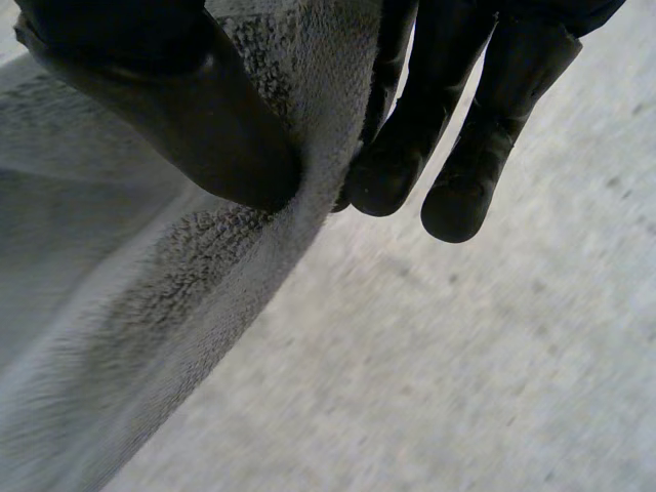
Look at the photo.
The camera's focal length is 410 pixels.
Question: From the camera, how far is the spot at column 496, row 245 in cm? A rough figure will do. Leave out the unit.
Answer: 53

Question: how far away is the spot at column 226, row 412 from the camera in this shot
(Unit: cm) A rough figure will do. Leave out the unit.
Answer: 50

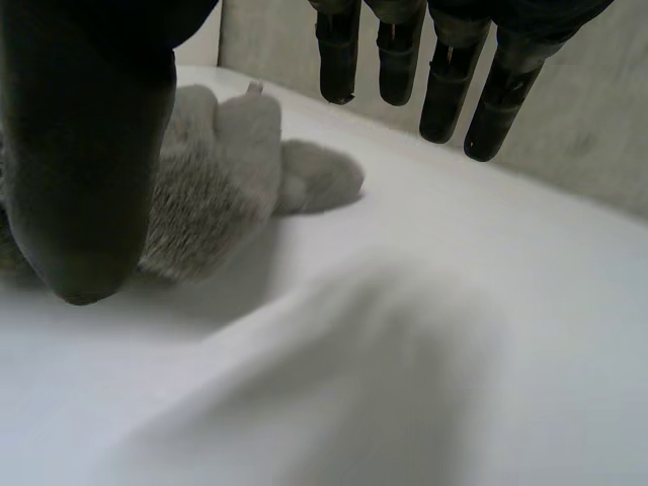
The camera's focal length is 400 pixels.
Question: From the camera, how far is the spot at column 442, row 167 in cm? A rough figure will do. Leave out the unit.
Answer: 59

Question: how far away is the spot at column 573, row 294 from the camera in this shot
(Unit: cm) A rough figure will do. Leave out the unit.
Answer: 38

